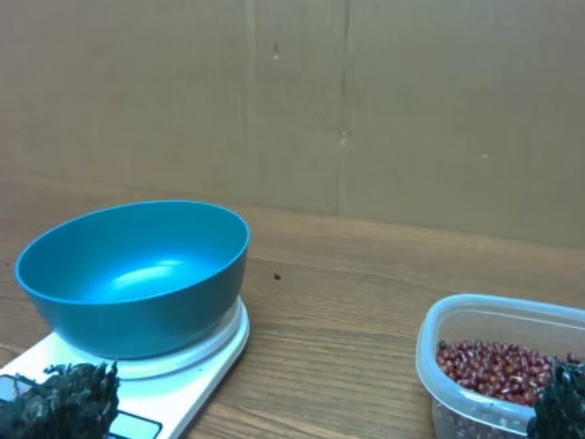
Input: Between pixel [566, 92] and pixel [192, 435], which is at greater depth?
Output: Pixel [566, 92].
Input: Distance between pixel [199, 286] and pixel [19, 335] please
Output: 8.9in.
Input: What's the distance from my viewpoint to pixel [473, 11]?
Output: 19.5in.
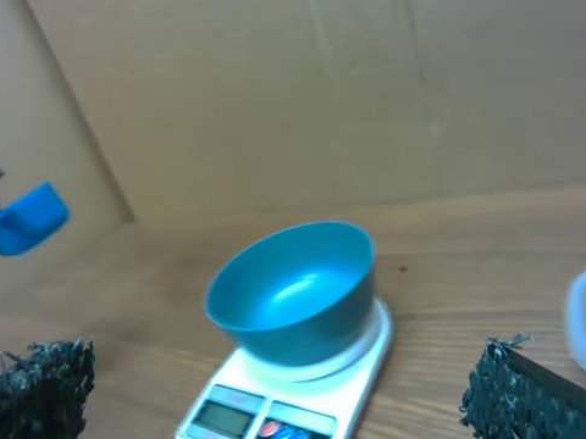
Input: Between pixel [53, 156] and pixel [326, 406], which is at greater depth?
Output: Pixel [53, 156].
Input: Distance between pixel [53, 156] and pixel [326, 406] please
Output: 35.6in.
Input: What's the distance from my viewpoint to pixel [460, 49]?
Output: 20.2in.
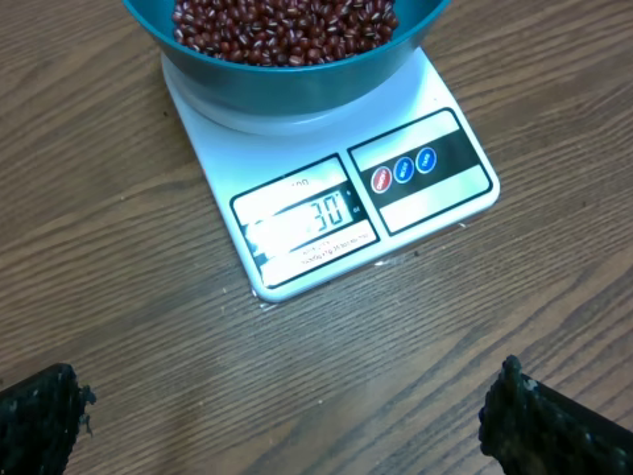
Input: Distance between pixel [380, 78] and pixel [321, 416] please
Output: 6.8in.
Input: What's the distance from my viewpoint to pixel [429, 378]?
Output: 9.1in.
